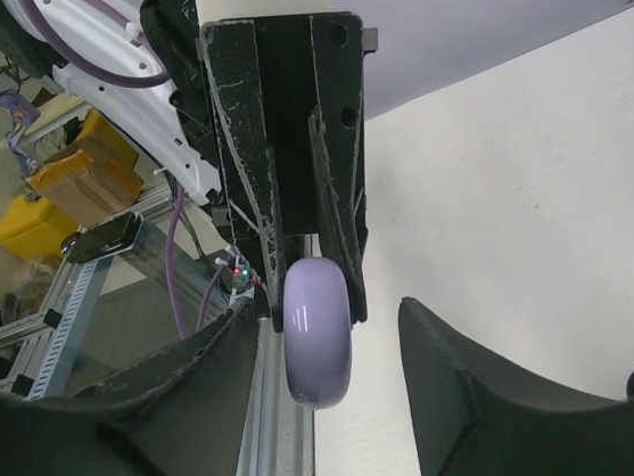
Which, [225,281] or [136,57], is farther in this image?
[225,281]

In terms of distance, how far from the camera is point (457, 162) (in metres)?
0.571

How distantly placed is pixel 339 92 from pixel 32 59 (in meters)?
0.372

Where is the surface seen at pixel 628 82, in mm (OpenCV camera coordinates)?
(375, -187, 520)

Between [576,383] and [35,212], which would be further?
[35,212]

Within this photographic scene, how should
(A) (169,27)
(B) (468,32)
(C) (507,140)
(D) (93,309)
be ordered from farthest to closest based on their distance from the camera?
(D) (93,309) > (B) (468,32) > (C) (507,140) > (A) (169,27)

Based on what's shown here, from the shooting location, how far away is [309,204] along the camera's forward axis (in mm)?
220

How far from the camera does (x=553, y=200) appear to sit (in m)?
0.465

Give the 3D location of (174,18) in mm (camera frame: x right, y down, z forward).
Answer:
(-77, -119, 247)

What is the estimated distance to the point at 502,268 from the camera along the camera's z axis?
44.4cm

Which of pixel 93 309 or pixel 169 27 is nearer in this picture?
pixel 169 27

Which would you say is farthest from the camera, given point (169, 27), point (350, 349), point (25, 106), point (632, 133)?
point (25, 106)

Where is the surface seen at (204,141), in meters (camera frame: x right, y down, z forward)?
(-0.084, -0.072, 0.336)

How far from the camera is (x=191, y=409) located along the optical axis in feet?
0.241

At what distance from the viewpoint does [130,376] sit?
3.26 inches

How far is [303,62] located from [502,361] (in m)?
0.150

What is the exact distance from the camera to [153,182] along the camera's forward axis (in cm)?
96.4

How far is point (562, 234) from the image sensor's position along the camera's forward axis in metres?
0.436

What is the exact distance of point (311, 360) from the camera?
12.7 centimetres

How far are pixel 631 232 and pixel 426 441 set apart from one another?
0.411 meters

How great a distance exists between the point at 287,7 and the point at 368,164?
18.62 inches

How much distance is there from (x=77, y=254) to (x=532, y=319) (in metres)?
0.816

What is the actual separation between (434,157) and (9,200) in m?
2.785
